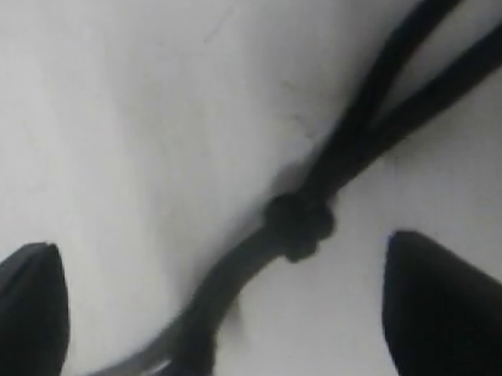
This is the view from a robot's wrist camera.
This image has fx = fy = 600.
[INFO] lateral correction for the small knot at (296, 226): right
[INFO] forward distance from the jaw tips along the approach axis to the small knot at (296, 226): 5 centimetres
